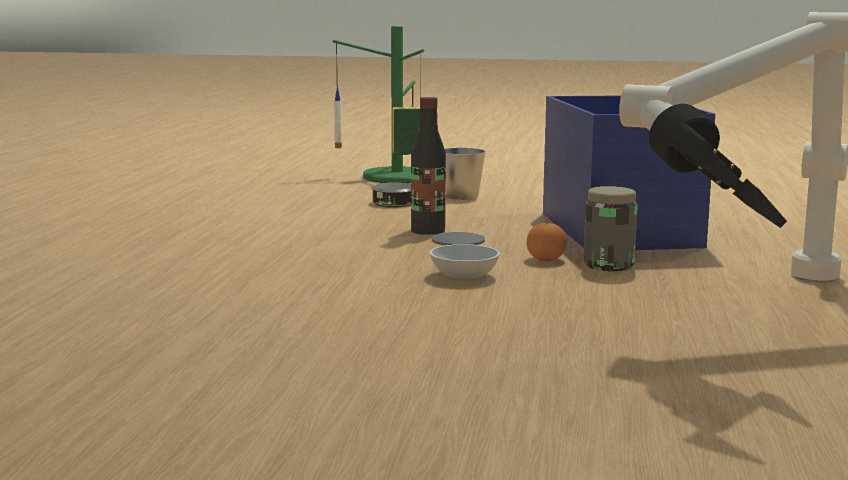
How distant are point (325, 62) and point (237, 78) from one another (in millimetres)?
1095

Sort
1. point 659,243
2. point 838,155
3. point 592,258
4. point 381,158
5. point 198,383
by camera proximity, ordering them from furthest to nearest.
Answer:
point 381,158 > point 659,243 > point 592,258 > point 838,155 > point 198,383

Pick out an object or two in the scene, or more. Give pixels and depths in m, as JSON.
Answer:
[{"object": "coaster", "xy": [458, 238], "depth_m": 1.826}, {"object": "marker", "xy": [337, 120], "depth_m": 2.366}]

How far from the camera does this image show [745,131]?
3211mm

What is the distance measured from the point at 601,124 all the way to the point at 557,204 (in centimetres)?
25.8

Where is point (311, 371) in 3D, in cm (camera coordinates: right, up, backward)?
(-12.5, -14.6, -120.8)

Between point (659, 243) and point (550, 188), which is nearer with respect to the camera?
point (659, 243)

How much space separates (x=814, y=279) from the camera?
62.11 inches

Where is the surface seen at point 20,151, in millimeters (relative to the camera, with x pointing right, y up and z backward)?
(-1025, 225, -2771)

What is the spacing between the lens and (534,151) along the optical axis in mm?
2808

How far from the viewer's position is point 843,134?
315.5 centimetres

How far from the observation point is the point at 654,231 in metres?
1.764

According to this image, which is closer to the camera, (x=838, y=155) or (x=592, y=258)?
(x=838, y=155)

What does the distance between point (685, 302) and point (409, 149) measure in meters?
0.954

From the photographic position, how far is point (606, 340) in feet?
4.324

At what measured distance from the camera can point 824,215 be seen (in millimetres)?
1568

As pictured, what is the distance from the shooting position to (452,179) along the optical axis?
2166mm

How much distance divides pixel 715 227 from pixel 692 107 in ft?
2.297
